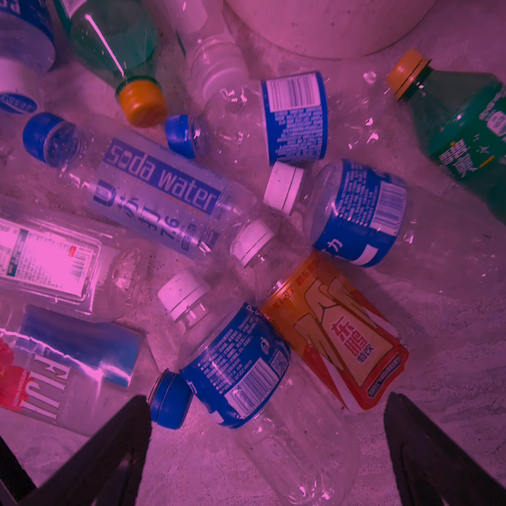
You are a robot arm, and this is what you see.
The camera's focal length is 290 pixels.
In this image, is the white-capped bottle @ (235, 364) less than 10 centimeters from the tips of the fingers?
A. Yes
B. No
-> A
